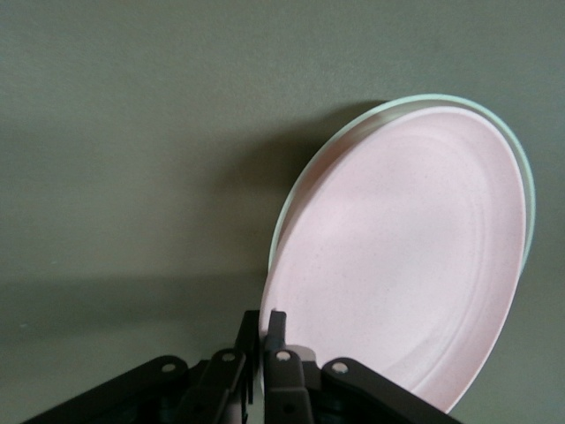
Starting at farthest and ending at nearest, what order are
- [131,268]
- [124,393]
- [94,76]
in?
[131,268] > [94,76] > [124,393]

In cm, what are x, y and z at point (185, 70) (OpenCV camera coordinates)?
(-4.9, -7.1, 16.7)

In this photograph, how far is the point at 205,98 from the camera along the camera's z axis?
0.173 m

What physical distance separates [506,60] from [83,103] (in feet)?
0.822

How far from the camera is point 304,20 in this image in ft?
0.582

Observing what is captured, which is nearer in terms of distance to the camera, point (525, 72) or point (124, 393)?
point (124, 393)

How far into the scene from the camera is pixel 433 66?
20.7 cm

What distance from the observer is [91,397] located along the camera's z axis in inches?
3.74

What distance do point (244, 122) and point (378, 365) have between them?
0.572ft

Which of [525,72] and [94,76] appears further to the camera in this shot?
[525,72]

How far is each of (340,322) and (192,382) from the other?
0.111 meters

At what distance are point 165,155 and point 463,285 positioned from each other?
0.207m

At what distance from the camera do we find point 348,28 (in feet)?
0.608

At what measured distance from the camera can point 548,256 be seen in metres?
0.282

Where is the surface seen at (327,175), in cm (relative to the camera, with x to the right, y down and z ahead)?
(2.1, -2.0, 17.1)

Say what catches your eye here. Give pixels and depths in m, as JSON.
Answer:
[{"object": "pale pink plate", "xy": [406, 256], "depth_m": 0.214}, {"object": "cream crescent", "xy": [288, 221], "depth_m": 0.168}]

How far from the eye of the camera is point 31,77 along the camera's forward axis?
14.9cm

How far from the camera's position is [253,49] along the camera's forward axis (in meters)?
0.174
